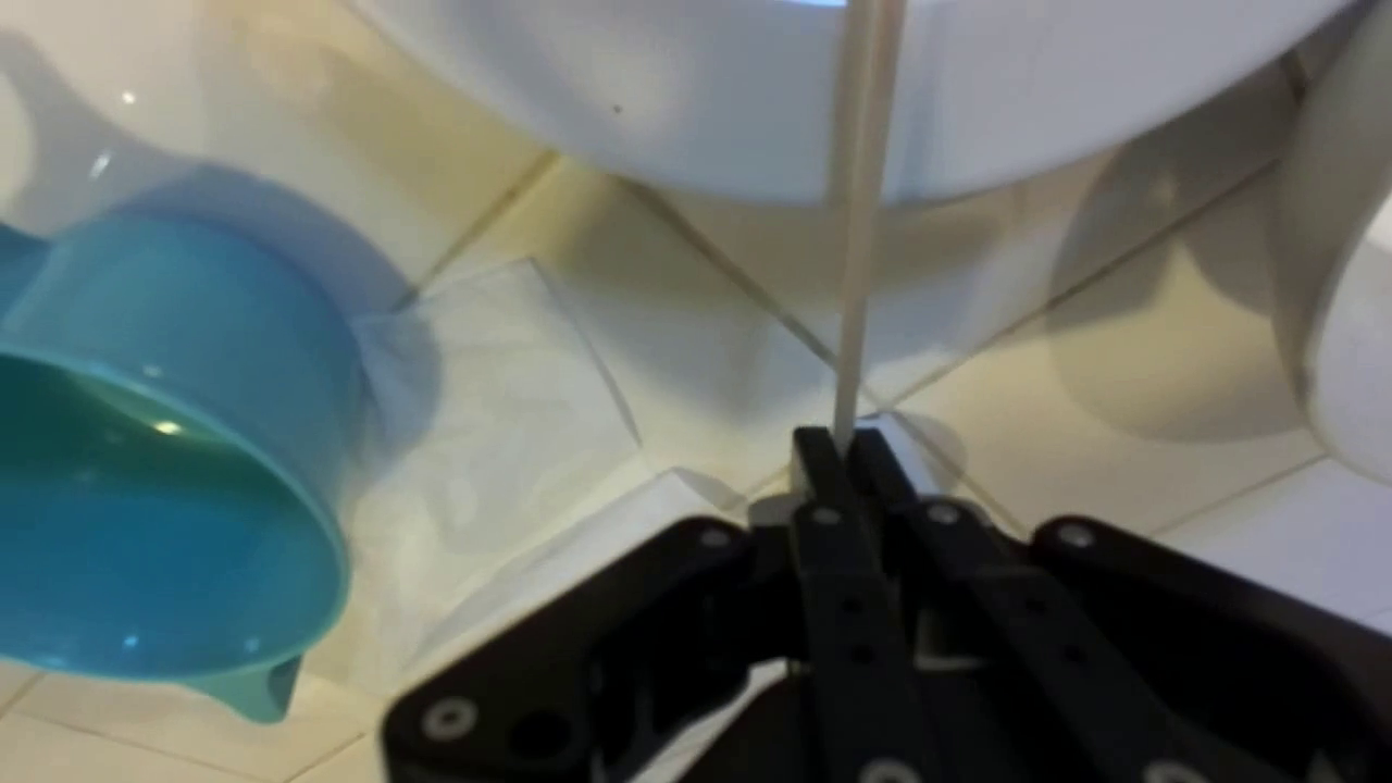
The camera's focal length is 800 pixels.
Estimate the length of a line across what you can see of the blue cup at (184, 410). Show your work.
Physical span: about 10.0 cm
Endpoints: (184, 219), (184, 683)
Span in pixels = 683 - 219 = 464 px
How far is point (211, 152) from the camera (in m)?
0.166
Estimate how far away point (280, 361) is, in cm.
15.2
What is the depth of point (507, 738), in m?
0.084
